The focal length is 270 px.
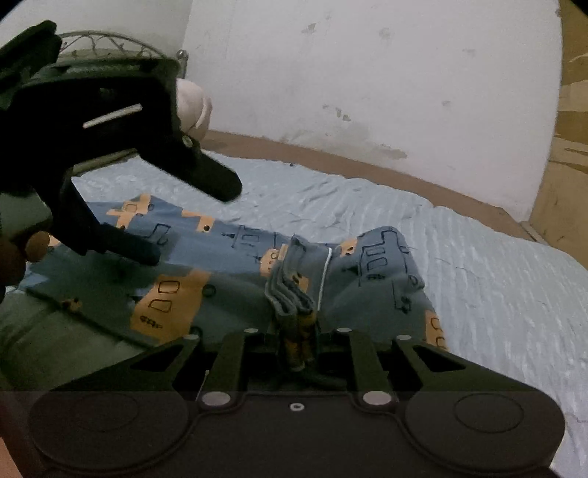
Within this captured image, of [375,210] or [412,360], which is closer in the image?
[412,360]

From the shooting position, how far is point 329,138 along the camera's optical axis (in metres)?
1.35

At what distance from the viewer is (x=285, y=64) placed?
1.26 meters

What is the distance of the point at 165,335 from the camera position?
0.14 metres

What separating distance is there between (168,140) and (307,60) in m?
1.49

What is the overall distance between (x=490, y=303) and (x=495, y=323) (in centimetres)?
3.9

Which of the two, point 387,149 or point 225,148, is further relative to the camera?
point 387,149

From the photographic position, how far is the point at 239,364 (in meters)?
0.07

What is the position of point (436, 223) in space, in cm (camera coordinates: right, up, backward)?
(22.7, 5.0, -41.2)

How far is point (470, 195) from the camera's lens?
45.07 inches

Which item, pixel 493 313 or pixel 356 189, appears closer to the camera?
pixel 493 313

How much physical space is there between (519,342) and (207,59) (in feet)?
6.54

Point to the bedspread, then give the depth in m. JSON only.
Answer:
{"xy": [496, 294], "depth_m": 0.261}

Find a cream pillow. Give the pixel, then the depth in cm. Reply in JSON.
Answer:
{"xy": [193, 107], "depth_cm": 81.3}

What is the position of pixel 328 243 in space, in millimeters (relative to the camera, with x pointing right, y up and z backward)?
(34, 12, -318)

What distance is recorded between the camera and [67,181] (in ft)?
0.37

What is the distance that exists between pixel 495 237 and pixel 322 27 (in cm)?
136.5

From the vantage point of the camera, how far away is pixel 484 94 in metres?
0.92

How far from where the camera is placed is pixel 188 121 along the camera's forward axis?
32.27 inches
